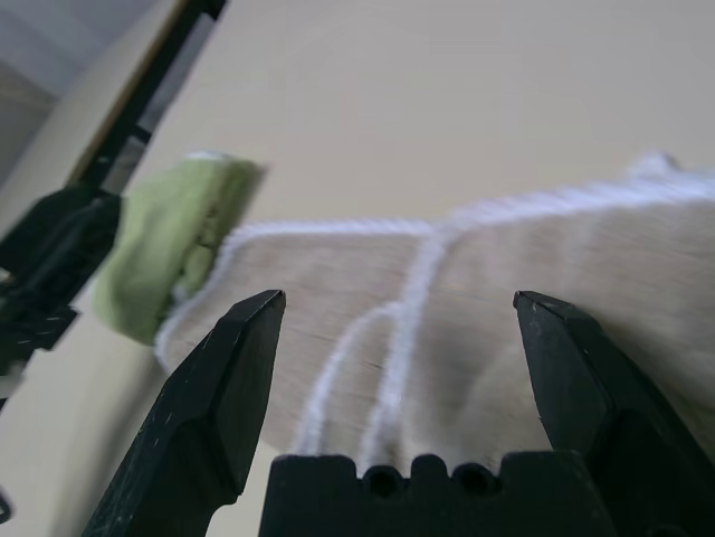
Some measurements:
### Point (x=678, y=355) is how far from point (x=517, y=354) in centimetres? A rough figure will do.
Approximately 4 centimetres.

### Point (x=267, y=427) is how far from point (x=619, y=176) in centimetres? A rough figure will do.
Approximately 19 centimetres.

### Point (x=536, y=370) is how far from point (x=534, y=34) in centimetres? A rough figure will do.
Approximately 19 centimetres.

